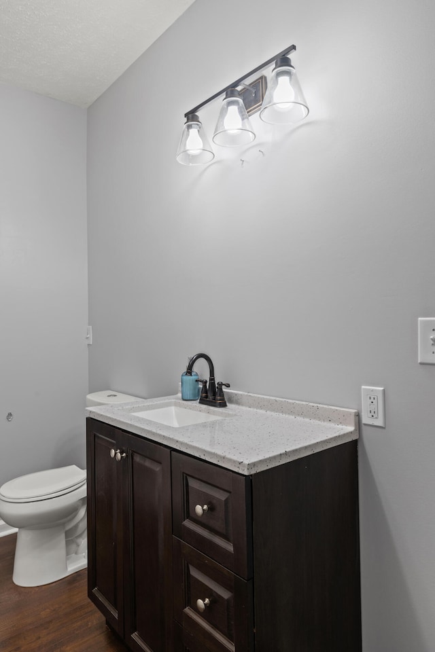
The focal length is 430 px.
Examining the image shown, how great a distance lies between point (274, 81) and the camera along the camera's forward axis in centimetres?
145

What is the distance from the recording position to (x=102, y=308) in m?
2.87

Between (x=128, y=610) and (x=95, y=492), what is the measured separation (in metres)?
0.43

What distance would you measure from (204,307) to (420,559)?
48.8 inches

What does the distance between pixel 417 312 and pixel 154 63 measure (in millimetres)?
1975

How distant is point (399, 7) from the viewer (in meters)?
1.25

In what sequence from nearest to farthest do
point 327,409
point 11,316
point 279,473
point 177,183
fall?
point 279,473 < point 327,409 < point 177,183 < point 11,316

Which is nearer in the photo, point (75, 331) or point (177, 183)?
point (177, 183)

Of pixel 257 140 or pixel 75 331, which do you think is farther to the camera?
pixel 75 331

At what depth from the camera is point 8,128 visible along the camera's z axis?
272cm

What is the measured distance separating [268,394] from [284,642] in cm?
79

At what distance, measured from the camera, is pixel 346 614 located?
4.23 ft

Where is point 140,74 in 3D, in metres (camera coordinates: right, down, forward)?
(-0.44, -1.42, 2.44)

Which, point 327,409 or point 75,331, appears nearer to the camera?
point 327,409

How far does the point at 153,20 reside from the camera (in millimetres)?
2152

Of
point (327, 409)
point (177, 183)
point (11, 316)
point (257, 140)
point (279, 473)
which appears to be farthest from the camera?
point (11, 316)

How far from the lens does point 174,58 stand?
217cm

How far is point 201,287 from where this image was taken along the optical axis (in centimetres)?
200

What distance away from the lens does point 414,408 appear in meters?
1.23

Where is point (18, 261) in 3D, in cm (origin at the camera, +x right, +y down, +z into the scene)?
(-128, -41, 277)

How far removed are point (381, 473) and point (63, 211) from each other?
2577mm

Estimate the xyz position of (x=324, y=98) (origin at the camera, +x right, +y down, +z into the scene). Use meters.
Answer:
(0.36, -0.77, 1.46)

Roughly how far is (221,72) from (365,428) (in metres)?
1.57
